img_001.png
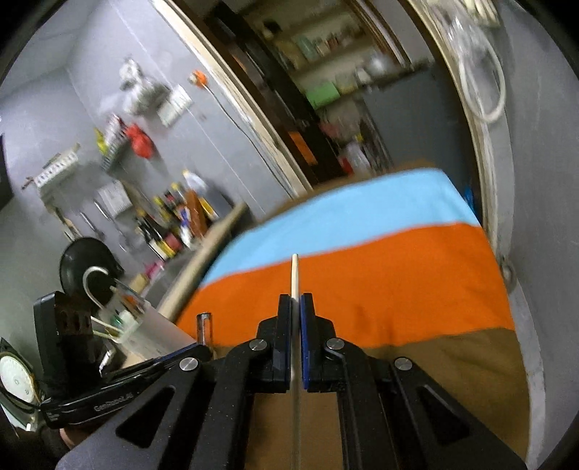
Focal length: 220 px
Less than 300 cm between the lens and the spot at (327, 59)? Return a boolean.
true
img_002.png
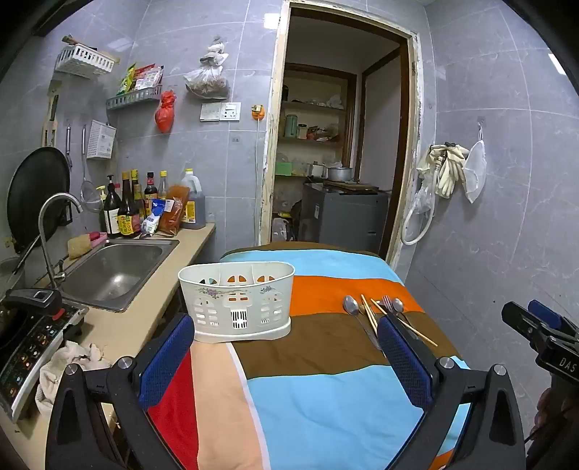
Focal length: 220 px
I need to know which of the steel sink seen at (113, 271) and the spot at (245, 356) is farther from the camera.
the steel sink seen at (113, 271)
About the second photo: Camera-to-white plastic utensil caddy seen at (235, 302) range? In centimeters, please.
32.5 cm
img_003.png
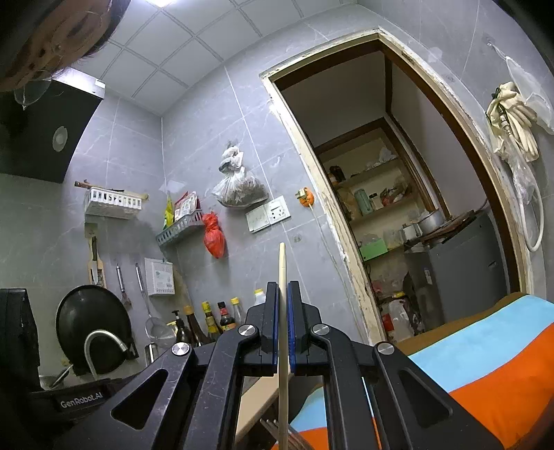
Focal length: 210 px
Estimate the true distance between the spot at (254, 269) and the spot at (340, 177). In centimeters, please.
152.3 cm
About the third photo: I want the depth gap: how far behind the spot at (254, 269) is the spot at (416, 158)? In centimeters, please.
72.1 cm
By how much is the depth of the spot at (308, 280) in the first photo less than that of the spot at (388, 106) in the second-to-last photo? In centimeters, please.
100.2 cm
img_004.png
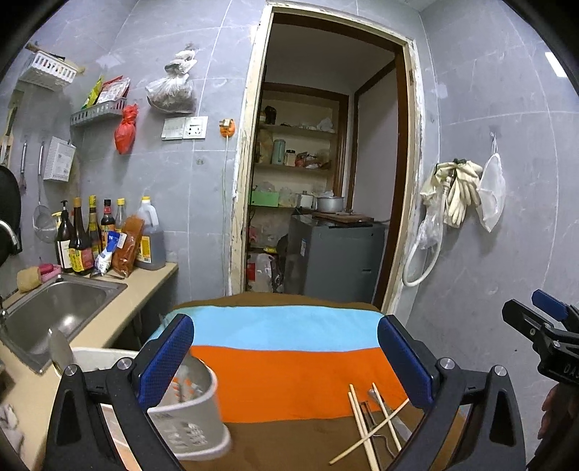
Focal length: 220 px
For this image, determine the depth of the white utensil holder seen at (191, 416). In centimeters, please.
14.2 cm
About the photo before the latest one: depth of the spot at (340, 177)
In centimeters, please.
198.1 cm
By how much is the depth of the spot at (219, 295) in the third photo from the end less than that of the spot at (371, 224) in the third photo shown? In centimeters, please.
158.6 cm
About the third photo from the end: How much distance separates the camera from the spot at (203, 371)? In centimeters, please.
29.5 cm
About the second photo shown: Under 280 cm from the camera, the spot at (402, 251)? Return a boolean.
true
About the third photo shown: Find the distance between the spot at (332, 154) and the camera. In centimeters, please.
206.2 cm
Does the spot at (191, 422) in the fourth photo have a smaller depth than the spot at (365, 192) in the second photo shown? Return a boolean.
true
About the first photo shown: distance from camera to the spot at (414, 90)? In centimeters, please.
70.7 cm
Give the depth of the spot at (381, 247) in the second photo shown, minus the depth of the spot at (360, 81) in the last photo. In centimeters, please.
-20.3 cm
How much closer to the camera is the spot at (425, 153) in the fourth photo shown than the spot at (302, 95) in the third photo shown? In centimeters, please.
59.0 cm
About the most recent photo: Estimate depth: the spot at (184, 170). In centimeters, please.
69.4 cm
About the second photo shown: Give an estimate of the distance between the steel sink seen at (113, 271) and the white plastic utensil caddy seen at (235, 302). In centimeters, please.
70.0 cm
